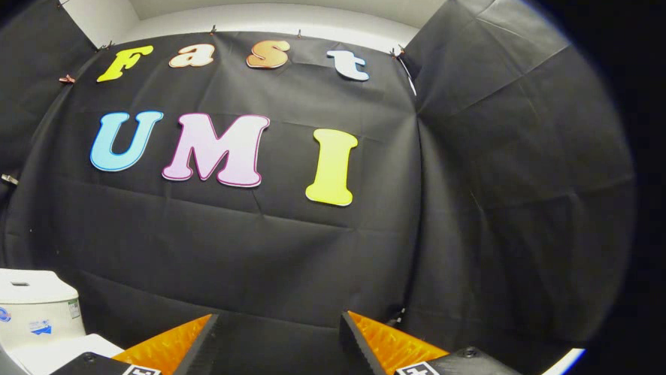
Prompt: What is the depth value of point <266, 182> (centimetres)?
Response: 79.0 cm

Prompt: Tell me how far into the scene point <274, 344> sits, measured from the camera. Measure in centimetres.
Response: 59.6 cm

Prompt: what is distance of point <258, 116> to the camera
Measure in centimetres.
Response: 89.5 cm

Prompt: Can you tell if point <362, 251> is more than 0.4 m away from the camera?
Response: Yes

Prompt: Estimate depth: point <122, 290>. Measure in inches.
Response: 20.8 in

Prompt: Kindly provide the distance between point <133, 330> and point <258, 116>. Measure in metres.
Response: 1.031 m

